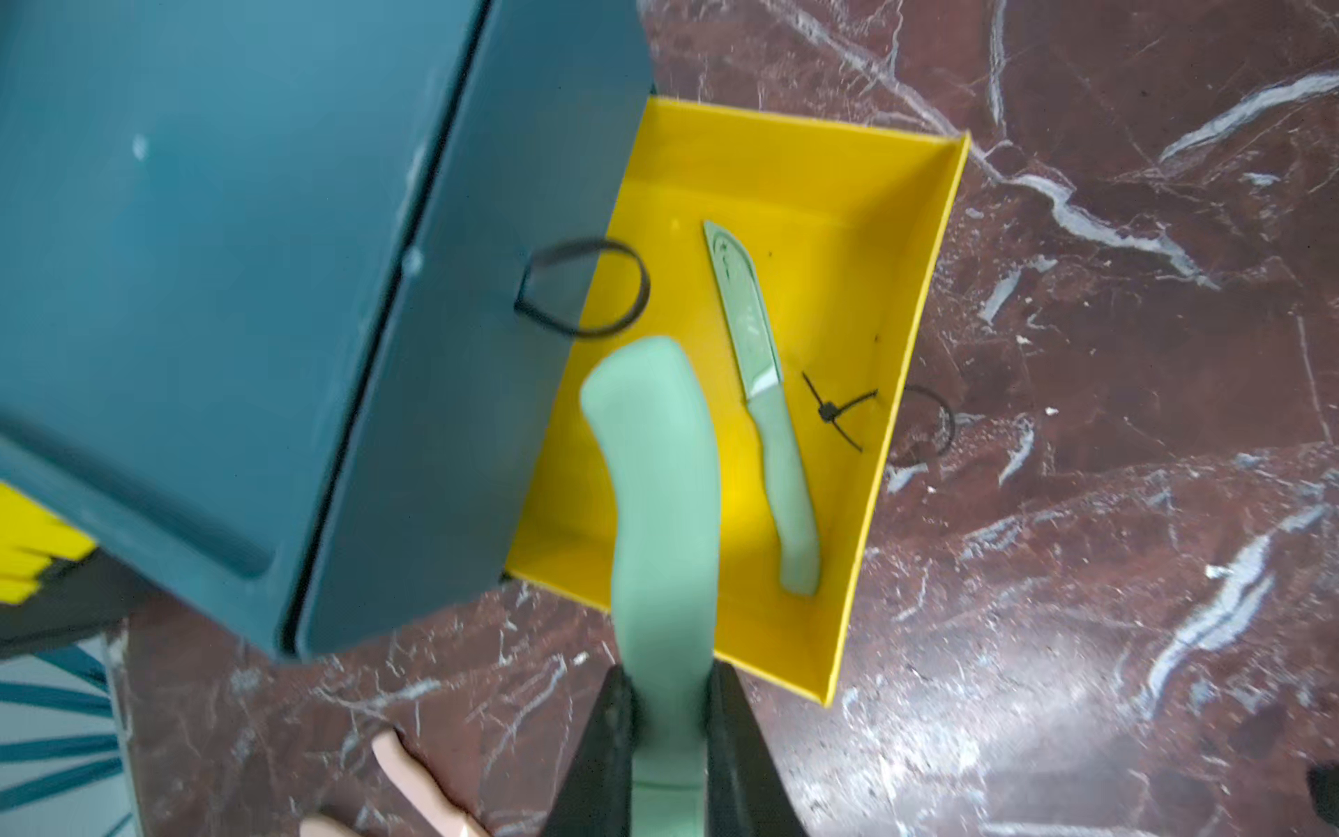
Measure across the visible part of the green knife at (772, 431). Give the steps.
Actual span ≈ 16.1 cm
Endpoints: (728, 231), (808, 595)
Span in pixels = √((808 − 728)² + (595 − 231)²) = 373 px
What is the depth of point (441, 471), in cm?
12.2
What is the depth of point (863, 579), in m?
0.28
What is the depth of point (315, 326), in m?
0.10
